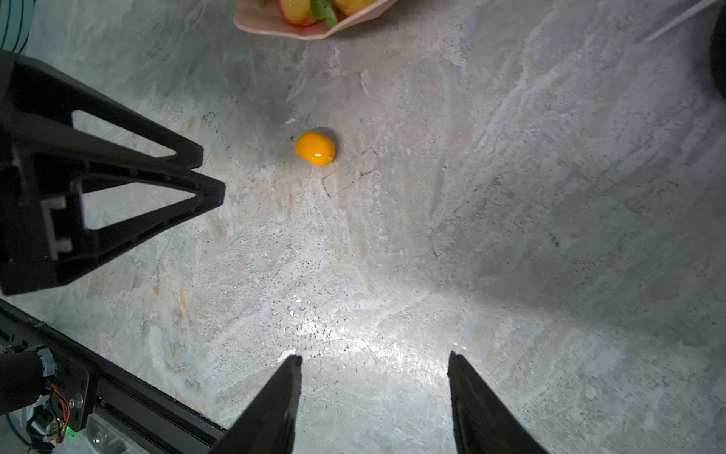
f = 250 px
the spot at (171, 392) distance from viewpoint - 27.1 cm
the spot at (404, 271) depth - 20.3 cm
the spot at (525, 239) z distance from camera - 17.9 cm
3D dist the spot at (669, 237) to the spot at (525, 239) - 7.7 cm
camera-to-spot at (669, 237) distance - 15.4 cm
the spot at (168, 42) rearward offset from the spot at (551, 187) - 14.2 cm
